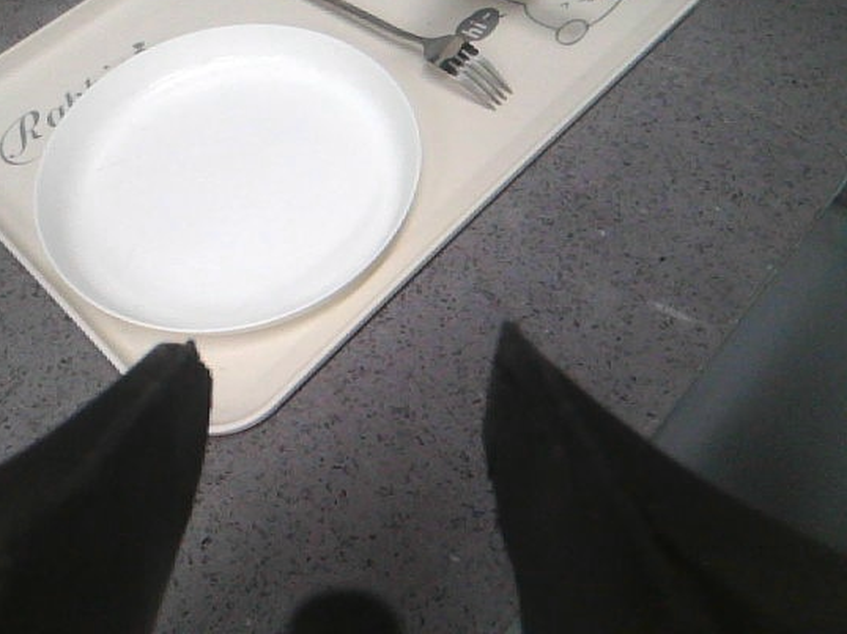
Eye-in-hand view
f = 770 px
1. What's the camera depth reading for the tray at (558, 44), in centimetres?
approximately 41.5 centimetres
2. What's the camera depth reading for the fork at (449, 52), in centimetres?
approximately 39.8 centimetres
3. What's the camera depth reading for the plate at (229, 178), in centimetres?
approximately 38.0 centimetres
